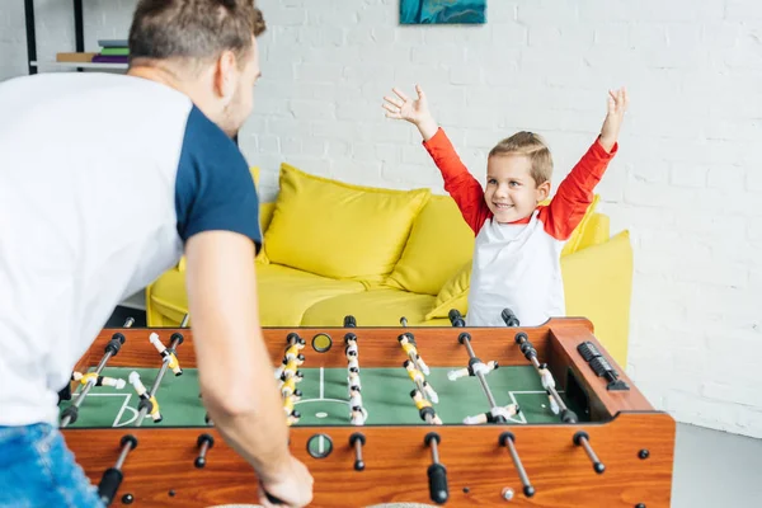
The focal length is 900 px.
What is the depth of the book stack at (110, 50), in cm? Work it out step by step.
Opposite edges: (91, 60), (128, 60)
Real span: about 16.8 cm
Span in the image = 128 - 91 = 37 px
Distance = focal length * real span / span in the image = 900 * 16.8 / 37 = 408.6 cm
